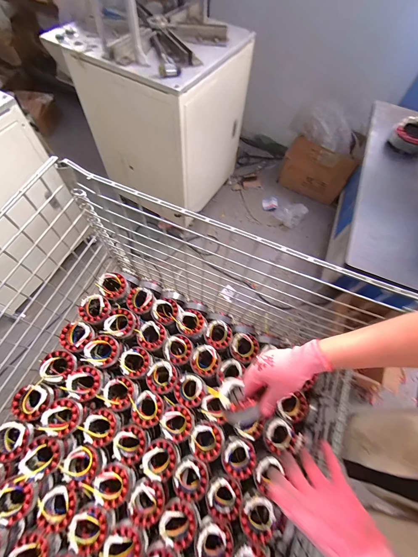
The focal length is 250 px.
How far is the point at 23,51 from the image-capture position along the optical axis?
1.621m

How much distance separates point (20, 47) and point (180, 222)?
159.3cm

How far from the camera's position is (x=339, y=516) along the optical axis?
0.297m

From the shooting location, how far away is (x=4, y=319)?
1.749 feet

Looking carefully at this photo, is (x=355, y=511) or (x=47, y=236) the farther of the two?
(x=47, y=236)

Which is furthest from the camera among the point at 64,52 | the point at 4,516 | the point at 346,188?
the point at 346,188

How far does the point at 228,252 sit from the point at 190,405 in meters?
0.545

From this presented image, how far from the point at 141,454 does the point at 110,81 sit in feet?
3.820

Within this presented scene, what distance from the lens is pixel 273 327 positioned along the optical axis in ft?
2.563

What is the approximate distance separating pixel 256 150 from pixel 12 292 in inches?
65.42

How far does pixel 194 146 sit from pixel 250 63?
413 mm

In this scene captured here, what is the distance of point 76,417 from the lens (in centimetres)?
64.1

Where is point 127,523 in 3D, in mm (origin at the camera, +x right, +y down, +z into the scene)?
(-194, 583, 598)

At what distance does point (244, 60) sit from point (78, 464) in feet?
4.952

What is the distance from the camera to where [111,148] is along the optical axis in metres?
1.115

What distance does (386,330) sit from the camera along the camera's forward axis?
0.344 m

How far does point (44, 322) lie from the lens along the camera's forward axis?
0.654 m

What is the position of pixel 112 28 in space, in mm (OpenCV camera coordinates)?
(-342, -886, 891)

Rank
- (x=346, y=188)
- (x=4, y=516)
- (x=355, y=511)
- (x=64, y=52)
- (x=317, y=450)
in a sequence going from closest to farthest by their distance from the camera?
(x=355, y=511) → (x=4, y=516) → (x=317, y=450) → (x=64, y=52) → (x=346, y=188)

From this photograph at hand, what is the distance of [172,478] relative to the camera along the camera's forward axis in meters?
0.635

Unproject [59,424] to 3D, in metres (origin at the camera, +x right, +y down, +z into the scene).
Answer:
(-0.377, 0.370, 0.637)

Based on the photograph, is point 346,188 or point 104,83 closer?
point 104,83

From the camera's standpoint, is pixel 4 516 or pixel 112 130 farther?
pixel 112 130
